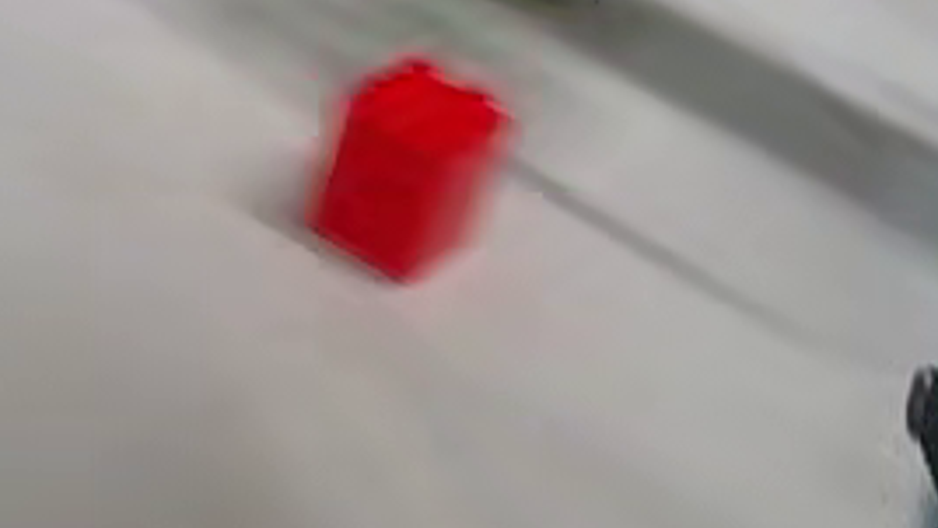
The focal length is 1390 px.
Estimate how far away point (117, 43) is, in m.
0.37
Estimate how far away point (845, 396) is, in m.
0.33
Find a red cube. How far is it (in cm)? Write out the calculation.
Pixel: (425, 134)
Edge pixels: (364, 262), (448, 77)
Apparent size = √((448 − 364)² + (262 − 77)²) = 203 px
Real size ≈ 4.6 cm
Distance = focal length × real size / apparent size = 1390 × 4.6 / 203 = 31.5 cm
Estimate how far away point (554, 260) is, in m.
0.34
